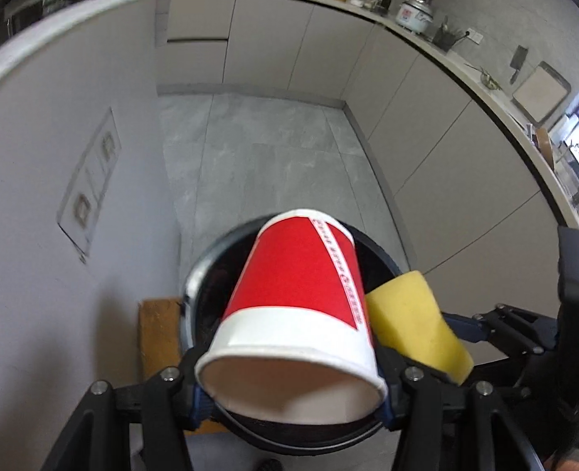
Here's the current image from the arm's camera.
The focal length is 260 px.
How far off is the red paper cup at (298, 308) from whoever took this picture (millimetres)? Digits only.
73
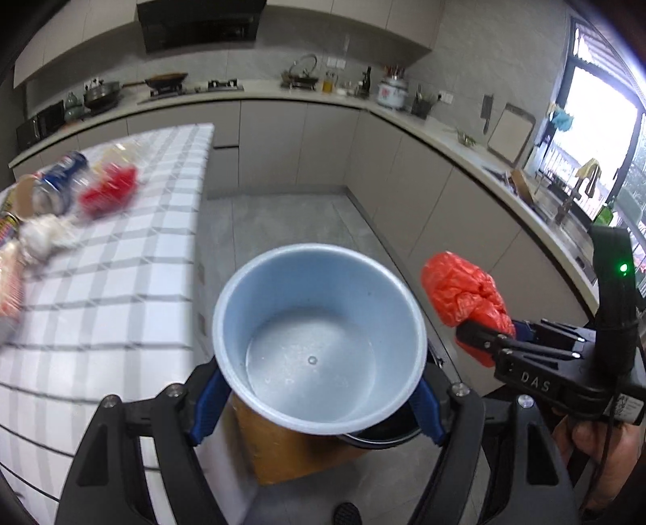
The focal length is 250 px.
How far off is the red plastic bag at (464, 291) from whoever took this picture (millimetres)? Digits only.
175
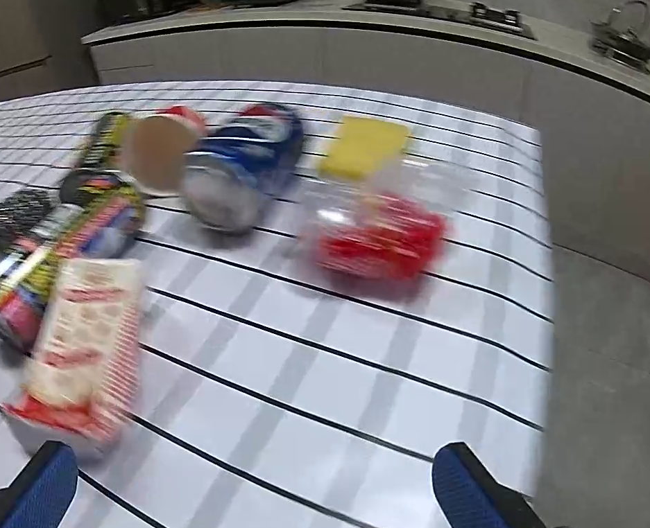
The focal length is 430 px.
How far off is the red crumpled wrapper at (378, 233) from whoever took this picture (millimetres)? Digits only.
230
